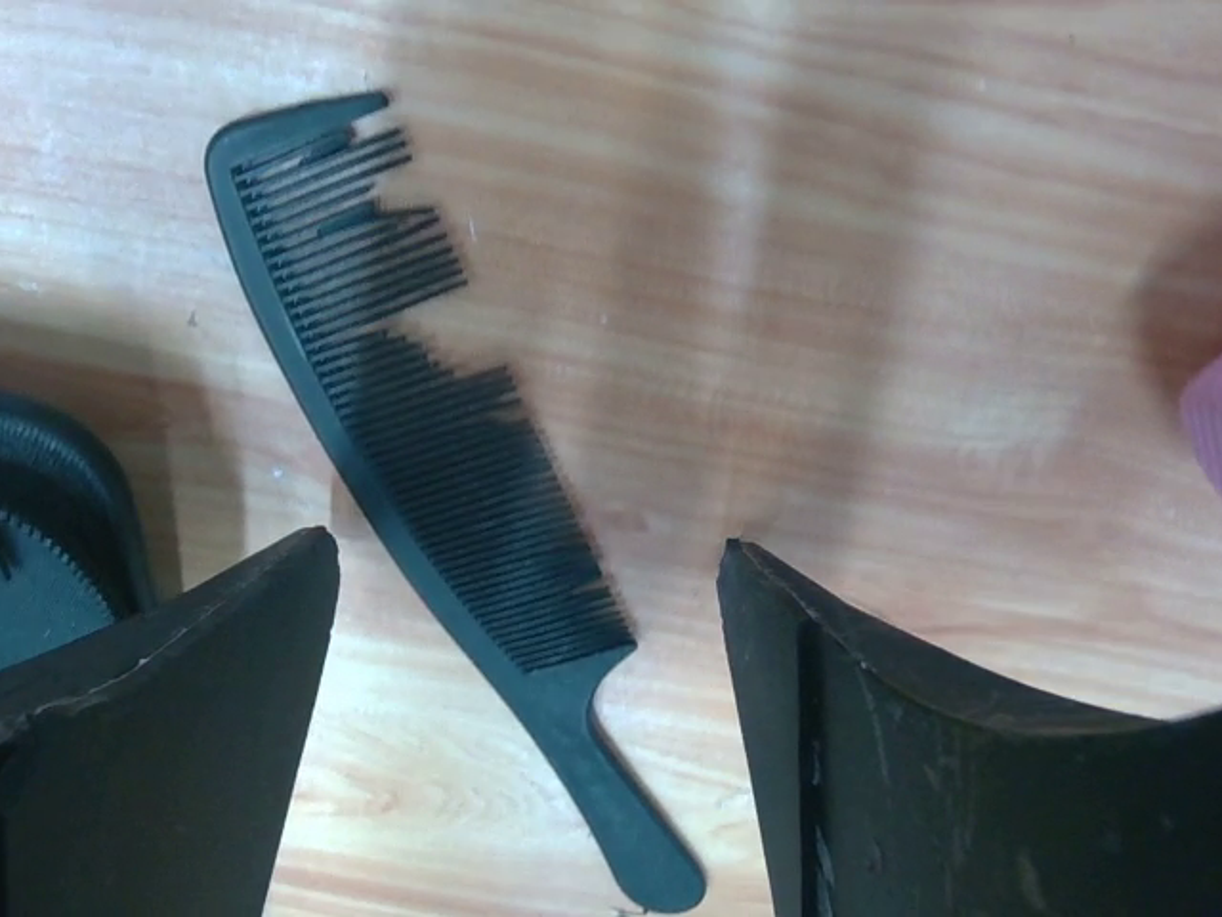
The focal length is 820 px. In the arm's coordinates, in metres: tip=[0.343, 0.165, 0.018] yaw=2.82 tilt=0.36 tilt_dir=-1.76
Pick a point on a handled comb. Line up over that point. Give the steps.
Handled comb: at (463, 478)
Going straight down, the gripper lands at: (525, 544)
Error right in the picture ≈ -0.011 m
Error up in the picture ≈ 0.014 m
Picture right, in the arm's axes = (cos(yaw), sin(yaw)) = (cos(2.82), sin(2.82)) = (-0.949, 0.316)
Picture up, in the arm's axes = (-sin(yaw), cos(yaw)) = (-0.316, -0.949)
Move = error right × picture right + error up × picture up = -0.011 × (-0.949, 0.316) + 0.014 × (-0.316, -0.949) = (0.006, -0.017) m
Target = tip + move = (0.343, 0.165) + (0.006, -0.017) = (0.349, 0.148) m
Length of the move = √(0.006² + (-0.017)²) = 0.018 m
Lined up to begin with (within 0.02 m)? 0.018 < 0.02, so yes
